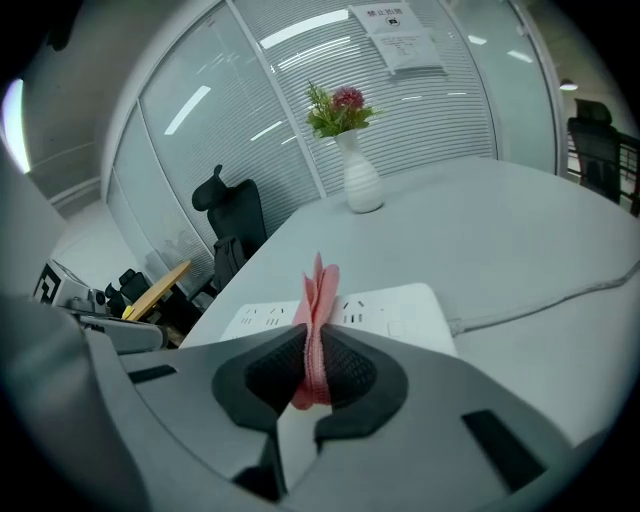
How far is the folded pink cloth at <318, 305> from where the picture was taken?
10.6 centimetres
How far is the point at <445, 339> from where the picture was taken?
7.2 centimetres
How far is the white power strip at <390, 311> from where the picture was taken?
10.9 centimetres
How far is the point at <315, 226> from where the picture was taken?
44.8 centimetres
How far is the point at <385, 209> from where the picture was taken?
35.1 centimetres
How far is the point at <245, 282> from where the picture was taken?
32.0 centimetres
